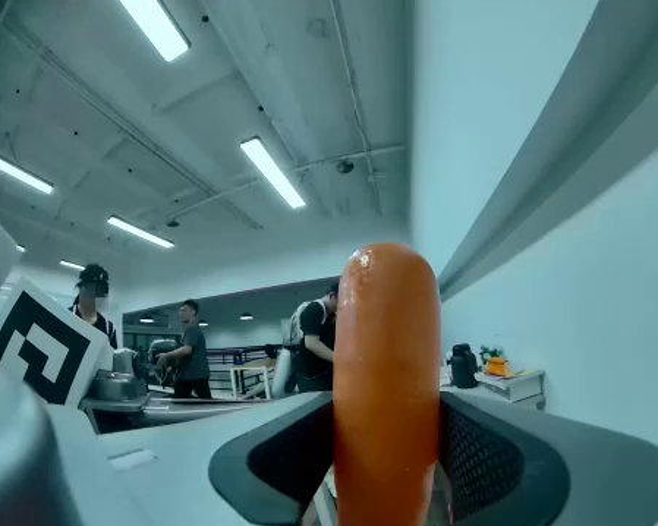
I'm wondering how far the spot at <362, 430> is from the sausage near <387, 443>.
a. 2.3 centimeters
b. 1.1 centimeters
b.
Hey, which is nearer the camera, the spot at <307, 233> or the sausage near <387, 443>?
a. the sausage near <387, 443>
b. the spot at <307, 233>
a.
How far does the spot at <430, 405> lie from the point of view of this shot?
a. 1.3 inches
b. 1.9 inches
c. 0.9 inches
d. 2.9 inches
d.
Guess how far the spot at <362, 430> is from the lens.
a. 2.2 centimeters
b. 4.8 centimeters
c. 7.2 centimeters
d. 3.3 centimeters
c.
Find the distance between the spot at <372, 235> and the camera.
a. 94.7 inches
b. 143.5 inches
b.
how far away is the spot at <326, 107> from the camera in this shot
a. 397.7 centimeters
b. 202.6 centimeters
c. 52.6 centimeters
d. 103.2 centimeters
b.
